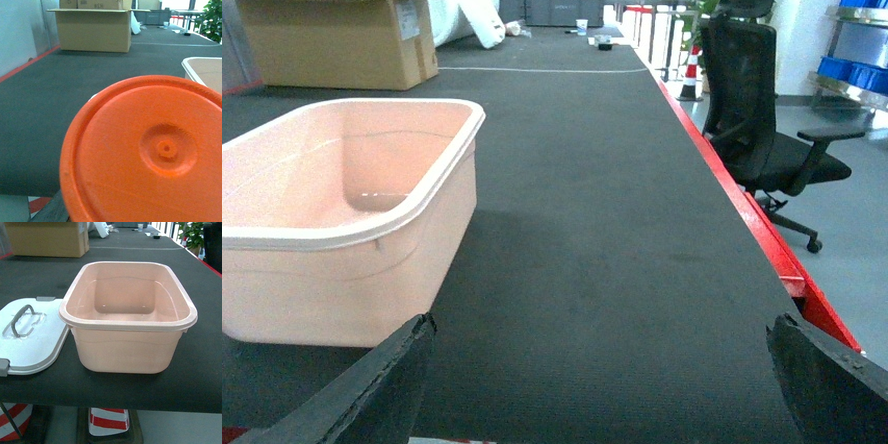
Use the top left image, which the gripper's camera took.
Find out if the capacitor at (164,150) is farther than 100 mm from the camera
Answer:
nope
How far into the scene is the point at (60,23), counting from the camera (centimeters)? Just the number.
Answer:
119.7
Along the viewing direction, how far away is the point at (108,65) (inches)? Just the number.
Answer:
38.8
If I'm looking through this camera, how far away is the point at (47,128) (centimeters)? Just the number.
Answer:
50.4
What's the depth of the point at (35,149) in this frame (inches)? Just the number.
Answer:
17.2
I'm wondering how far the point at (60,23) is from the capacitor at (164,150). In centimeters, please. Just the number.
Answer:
130.4
